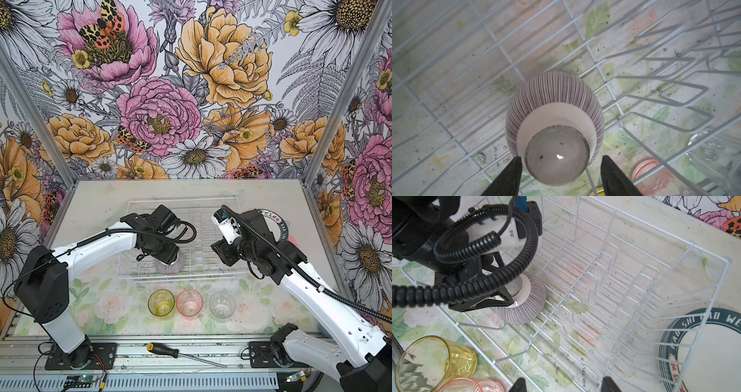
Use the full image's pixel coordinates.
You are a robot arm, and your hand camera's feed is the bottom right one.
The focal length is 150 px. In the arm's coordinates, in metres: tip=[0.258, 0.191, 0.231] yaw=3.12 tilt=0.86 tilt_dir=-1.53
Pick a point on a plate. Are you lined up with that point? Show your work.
Plate: at (728, 366)
Where the gripper would land if lowered straight down: (569, 373)
Gap right in the image ~ 0.280 m
Gap up in the image ~ 0.009 m
Image right, in the arm's axes = (cos(yaw), sin(yaw)) = (cos(3.12), sin(3.12)) = (-1.000, 0.022)
Image up, in the arm's axes = (-sin(yaw), cos(yaw)) = (-0.022, -1.000)
Move = gap right * image right + gap up * image up = 0.280 * (-1.000, 0.022) + 0.009 * (-0.022, -1.000) = (-0.280, -0.003) m
New position = tip + move = (0.258, 0.191) + (-0.280, -0.003) = (-0.022, 0.188) m
Distance to move = sqrt((-0.280)**2 + (-0.003)**2) = 0.280 m
Lined up (within 0.02 m)? 0.280 >= 0.02, so no
